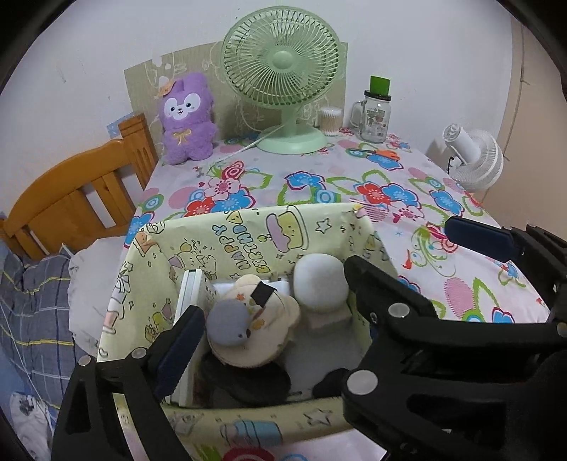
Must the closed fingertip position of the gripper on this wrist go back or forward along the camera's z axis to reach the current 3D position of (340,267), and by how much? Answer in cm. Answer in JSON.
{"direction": "forward", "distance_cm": 5.3}

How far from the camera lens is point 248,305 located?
0.571 feet

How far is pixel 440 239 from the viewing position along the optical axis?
26.9cm

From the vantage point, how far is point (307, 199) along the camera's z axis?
322 millimetres

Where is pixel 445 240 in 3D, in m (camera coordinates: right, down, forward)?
(0.245, -0.012, 0.268)

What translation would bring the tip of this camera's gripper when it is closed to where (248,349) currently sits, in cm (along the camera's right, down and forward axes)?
(-2.8, 4.2, 2.0)

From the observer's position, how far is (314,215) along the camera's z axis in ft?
0.564

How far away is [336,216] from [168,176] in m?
0.403

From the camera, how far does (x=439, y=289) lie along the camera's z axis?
219 mm

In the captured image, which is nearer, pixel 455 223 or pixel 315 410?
pixel 315 410

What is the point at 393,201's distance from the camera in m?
0.330

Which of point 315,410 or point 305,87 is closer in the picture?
point 315,410

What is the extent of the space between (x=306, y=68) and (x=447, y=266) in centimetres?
38.4

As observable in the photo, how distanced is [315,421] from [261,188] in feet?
1.079

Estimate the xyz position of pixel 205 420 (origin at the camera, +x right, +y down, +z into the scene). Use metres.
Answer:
(-0.039, 0.083, 0.076)

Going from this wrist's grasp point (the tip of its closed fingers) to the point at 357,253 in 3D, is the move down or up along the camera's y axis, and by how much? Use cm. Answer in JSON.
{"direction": "up", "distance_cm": 3.0}

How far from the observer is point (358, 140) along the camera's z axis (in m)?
0.505

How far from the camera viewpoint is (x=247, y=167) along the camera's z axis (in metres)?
0.409

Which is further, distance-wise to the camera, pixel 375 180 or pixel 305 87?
pixel 375 180

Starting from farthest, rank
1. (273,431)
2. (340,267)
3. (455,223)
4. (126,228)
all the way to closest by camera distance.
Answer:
(126,228) > (340,267) > (455,223) > (273,431)

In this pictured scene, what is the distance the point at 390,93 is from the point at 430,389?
78.5 centimetres

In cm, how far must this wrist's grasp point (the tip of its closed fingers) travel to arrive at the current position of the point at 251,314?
5.0

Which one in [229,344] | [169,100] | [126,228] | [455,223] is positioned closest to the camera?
[455,223]

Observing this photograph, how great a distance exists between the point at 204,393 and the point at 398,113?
0.864 metres

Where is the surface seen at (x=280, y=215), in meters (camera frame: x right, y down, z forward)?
(-0.004, -0.025, 0.170)

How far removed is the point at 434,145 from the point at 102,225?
1344mm

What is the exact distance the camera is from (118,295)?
118 millimetres
